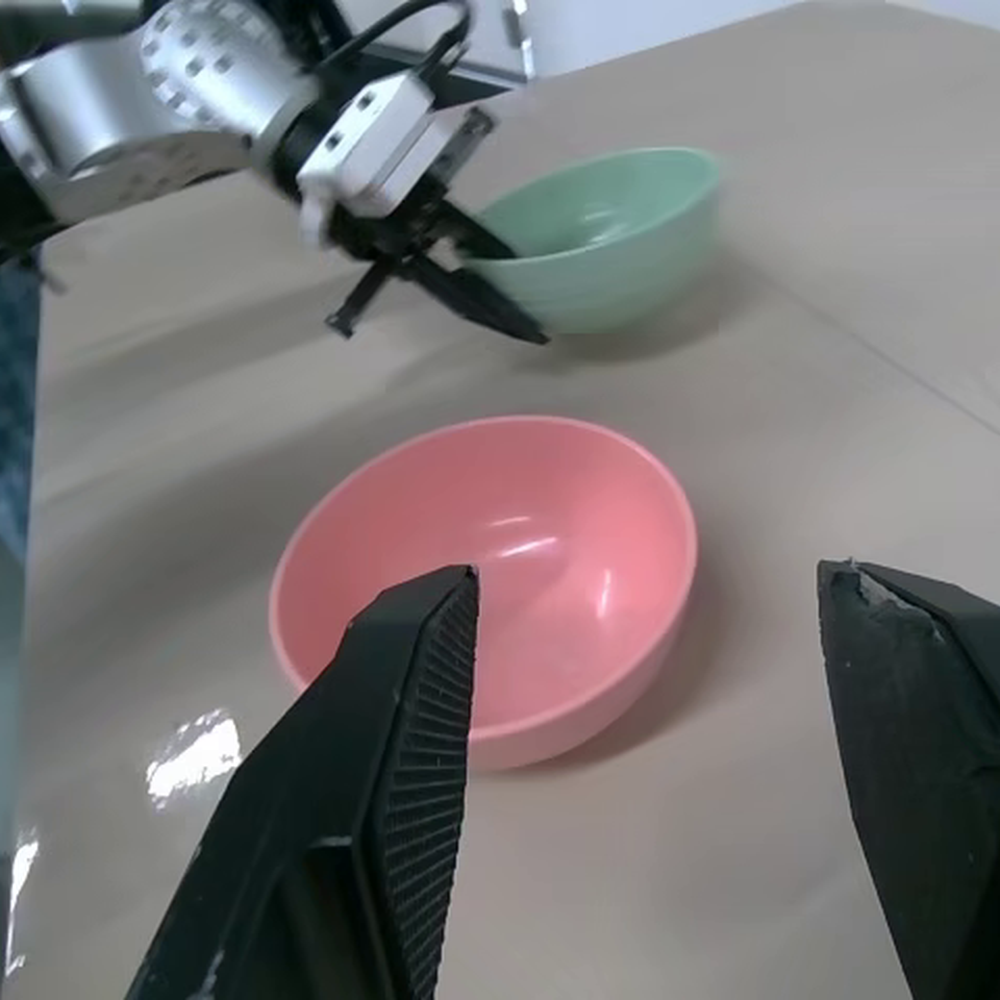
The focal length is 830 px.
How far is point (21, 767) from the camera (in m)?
0.290
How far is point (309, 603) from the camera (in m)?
0.261
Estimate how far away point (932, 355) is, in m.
0.392
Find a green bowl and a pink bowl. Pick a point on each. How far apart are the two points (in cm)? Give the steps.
Green bowl: at (653, 230), depth ≈ 36.8 cm
Pink bowl: at (573, 521), depth ≈ 31.0 cm
Gap in the image plane ≈ 13.4 cm
Depth gap = 36.8 - 31.0 = 5.8 cm
Total distance = sqrt(gap in the image plane^2 + depth gap^2) = sqrt(13.4^2 + 5.8^2) = 14.6 cm
